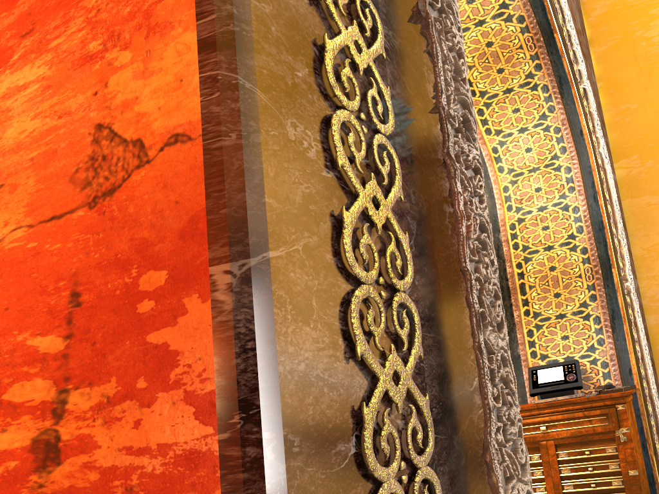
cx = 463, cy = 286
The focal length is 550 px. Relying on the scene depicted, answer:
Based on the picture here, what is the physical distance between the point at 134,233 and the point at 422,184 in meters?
0.66

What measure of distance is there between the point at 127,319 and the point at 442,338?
2.09 ft

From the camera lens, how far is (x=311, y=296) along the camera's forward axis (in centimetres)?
85

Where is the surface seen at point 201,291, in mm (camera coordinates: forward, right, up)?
(751, -357, -7)

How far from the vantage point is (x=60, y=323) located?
2.84ft

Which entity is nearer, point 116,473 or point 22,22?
point 116,473

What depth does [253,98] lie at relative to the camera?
824mm

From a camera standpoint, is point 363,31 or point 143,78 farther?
point 363,31

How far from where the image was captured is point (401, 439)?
1.01 meters

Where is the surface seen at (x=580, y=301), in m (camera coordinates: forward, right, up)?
(4.91, 1.06, -0.14)

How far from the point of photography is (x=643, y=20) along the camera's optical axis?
23.2 ft

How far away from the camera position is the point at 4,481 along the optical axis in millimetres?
876

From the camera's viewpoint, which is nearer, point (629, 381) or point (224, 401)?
point (224, 401)

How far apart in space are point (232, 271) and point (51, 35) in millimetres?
649

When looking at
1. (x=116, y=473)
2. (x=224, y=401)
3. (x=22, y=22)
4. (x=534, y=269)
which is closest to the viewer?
(x=224, y=401)

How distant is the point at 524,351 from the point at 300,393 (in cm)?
438

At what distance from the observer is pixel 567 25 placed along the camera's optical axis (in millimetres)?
4439

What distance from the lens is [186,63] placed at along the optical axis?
32.3 inches

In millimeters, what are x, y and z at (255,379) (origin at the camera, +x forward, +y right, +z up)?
(723, -270, -123)

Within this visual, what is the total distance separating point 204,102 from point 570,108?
4.51m

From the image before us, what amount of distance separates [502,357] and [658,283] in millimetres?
5765

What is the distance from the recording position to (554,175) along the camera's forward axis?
16.9 feet

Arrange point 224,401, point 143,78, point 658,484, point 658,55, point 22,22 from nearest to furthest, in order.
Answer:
1. point 224,401
2. point 143,78
3. point 22,22
4. point 658,484
5. point 658,55
